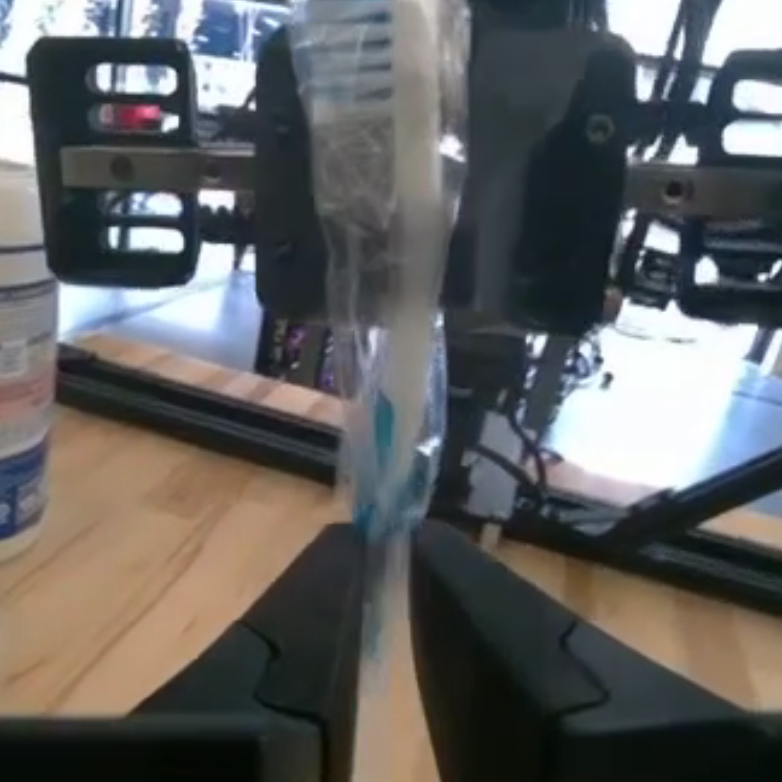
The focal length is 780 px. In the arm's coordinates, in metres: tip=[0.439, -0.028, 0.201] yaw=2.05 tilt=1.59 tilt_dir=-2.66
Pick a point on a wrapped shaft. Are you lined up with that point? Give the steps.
Wrapped shaft: at (375, 327)
Going straight down, the gripper lands at: (390, 542)
Error right in the image ≈ -0.009 m
Error up in the image ≈ 0.002 m
Image right, in the arm's axes = (cos(yaw), sin(yaw)) = (cos(2.05), sin(2.05)) = (-0.461, 0.887)
Image up, in the arm's axes = (-sin(yaw), cos(yaw)) = (-0.887, -0.461)
Move = error right * image right + error up * image up = -0.009 * (-0.461, 0.887) + 0.002 * (-0.887, -0.461) = (0.002, -0.009) m
New position = tip + move = (0.439, -0.028) + (0.002, -0.009) = (0.441, -0.037) m
Distance to move = sqrt(0.002^2 + (-0.009)^2) = 0.009 m
Lined up (within 0.02 m)? 0.009 < 0.02, so yes
